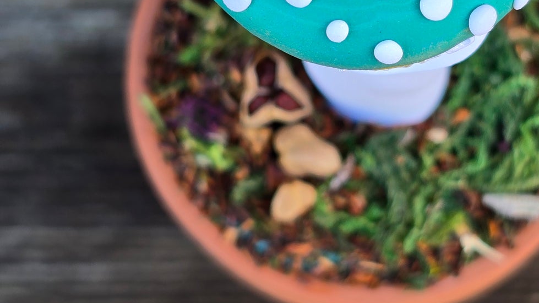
What's the depth to the terracotta pot? Answer: 234 mm
What's the depth to the white mushroom stem? Answer: 221 mm
What's the depth to the point at (x=305, y=23)? Answer: 173 mm
